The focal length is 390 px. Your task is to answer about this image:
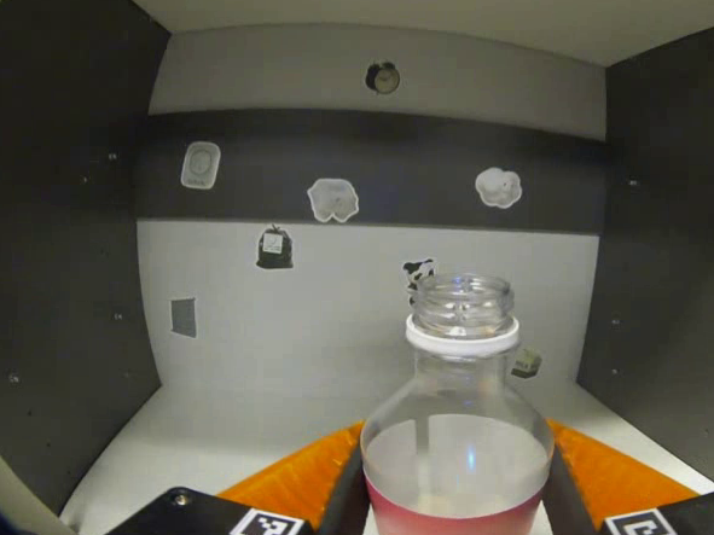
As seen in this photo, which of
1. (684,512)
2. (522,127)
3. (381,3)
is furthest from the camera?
(522,127)

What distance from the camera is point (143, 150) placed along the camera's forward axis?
1.100 feet

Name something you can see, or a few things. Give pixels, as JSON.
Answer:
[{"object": "clear bottle", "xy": [457, 470]}]

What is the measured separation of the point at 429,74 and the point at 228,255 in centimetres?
27.2

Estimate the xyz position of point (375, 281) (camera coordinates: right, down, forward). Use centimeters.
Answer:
(1.7, 1.6, 36.5)

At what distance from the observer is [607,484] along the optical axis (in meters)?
0.077

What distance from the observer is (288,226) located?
355mm

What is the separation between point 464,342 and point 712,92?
30.7 centimetres

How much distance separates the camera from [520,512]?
9.2cm

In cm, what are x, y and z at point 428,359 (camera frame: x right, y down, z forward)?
(1.9, 2.9, 10.3)

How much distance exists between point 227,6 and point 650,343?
0.530 m

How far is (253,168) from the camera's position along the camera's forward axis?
1.129 ft

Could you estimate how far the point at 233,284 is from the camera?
0.369 m

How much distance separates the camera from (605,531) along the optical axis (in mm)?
53

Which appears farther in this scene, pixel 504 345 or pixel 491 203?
pixel 491 203

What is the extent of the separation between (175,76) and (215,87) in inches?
2.18

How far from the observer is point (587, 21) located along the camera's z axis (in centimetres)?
22.7

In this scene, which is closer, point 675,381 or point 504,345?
point 504,345
